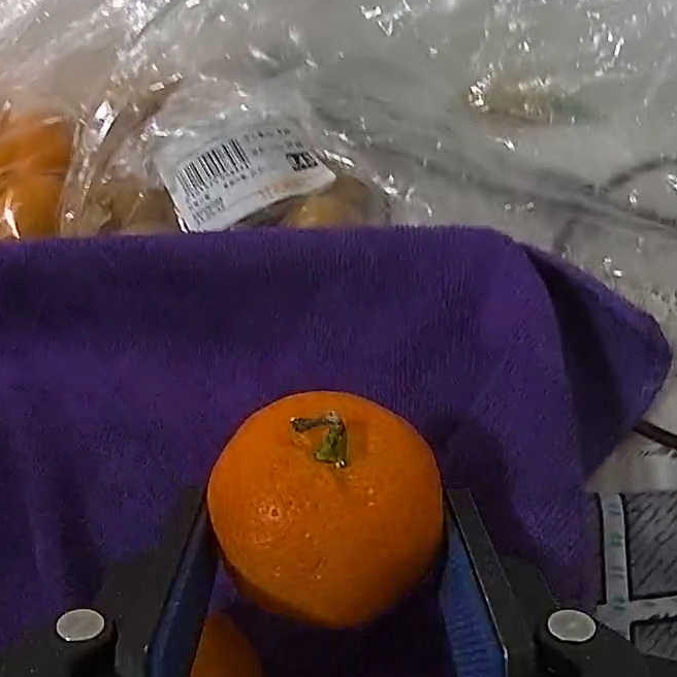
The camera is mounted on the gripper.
Q: Checking: how far is the stemmed orange from my camera right now in mm? Digits only.
A: 96
Q: Not the length, the width: how wide is the stemmed orange in mm? Digits only.
A: 41
